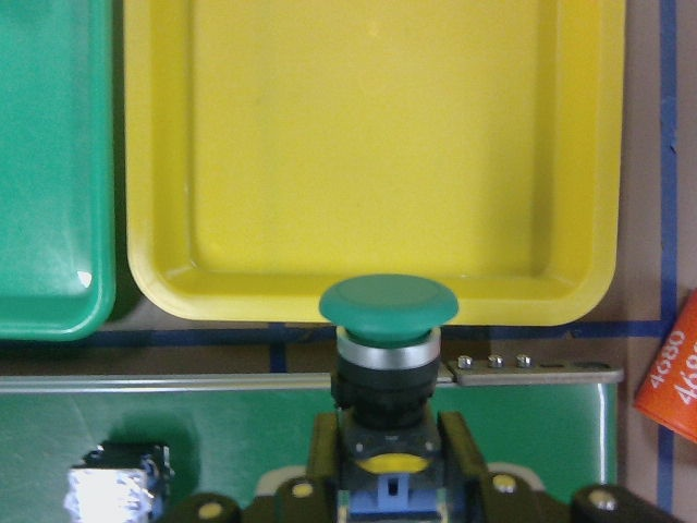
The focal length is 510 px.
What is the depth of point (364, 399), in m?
0.14
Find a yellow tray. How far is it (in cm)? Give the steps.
Position in the image: (318, 142)
Edge pixels: (127, 162), (619, 162)
Apparent size = 619 - 127 = 492 px
Real size: about 26.2 cm
Distance from the camera = focal length * real size / apparent size = 510 * 26.2 / 492 = 27.2 cm
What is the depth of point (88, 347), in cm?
30.4
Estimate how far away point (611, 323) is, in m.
0.30
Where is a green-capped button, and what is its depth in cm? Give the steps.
Position in the image: (386, 311)
Edge pixels: (320, 311), (456, 311)
Apparent size = 456 - 320 = 136 px
Real size: about 3.8 cm
Distance from the camera = focal length * real size / apparent size = 510 * 3.8 / 136 = 14.2 cm
